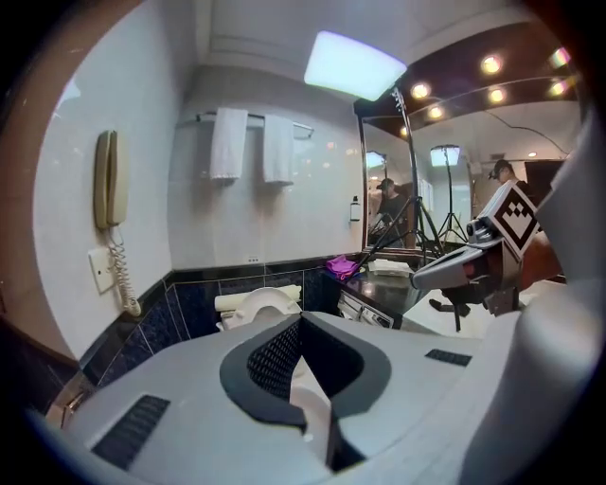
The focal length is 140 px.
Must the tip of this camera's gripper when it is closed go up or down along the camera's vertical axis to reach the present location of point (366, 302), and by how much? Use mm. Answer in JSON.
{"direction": "down", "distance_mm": 212}

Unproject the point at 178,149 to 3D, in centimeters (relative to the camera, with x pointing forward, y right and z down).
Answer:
(47.9, -56.6, -42.9)

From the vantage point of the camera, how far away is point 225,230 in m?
0.629

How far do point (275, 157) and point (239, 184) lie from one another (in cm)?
20.9

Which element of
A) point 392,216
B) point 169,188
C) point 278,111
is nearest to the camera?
point 169,188

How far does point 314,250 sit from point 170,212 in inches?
30.21

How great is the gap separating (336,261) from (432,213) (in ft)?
3.044

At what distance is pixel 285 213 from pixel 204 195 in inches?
15.91

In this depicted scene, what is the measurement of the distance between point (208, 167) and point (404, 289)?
108.6 cm

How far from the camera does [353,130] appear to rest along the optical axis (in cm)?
86.8

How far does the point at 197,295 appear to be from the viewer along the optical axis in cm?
59.8

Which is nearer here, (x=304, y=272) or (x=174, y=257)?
(x=174, y=257)

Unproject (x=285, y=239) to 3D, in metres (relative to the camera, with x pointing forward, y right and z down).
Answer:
(0.756, -0.078, -0.010)

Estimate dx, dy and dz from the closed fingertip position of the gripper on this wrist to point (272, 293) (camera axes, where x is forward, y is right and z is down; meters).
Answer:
(0.444, -0.120, 0.157)

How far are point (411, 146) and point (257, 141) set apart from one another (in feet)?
2.396

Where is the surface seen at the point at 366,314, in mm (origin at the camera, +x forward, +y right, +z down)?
(556, 292, 320)

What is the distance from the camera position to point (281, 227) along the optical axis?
0.740 m

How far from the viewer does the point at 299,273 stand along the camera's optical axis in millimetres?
815

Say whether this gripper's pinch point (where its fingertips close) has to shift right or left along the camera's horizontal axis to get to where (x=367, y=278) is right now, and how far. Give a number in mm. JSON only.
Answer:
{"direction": "right", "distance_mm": 368}

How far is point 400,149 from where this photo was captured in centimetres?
95.3

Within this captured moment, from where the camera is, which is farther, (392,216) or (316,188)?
(392,216)

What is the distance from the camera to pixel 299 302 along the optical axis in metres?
0.840

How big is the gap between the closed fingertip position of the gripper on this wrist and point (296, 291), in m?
0.661

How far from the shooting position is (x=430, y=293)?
0.505 m

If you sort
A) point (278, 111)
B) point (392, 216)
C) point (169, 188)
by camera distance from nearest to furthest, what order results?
point (169, 188), point (278, 111), point (392, 216)

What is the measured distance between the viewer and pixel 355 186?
35.99 inches
